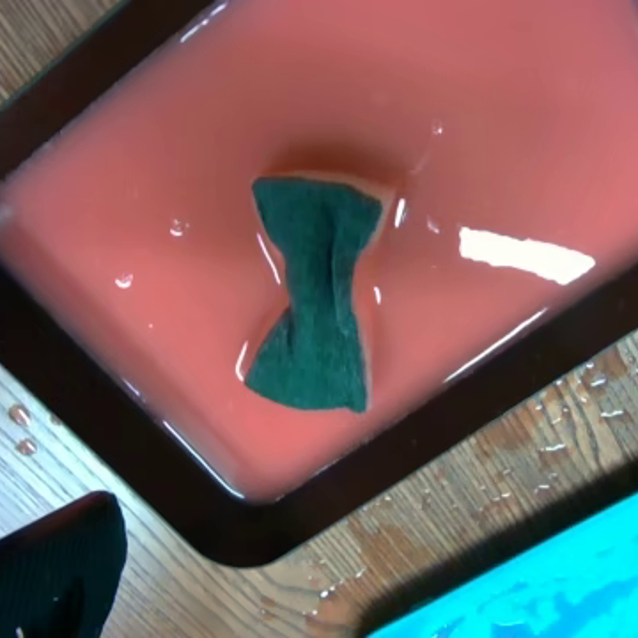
Relative to where the gripper currently aims, the dark green sponge near (321, 215) lies 28mm left and 16mm up.
Along the tool axis, the dark green sponge near (321, 215) sits beyond the tool tip by 127mm.
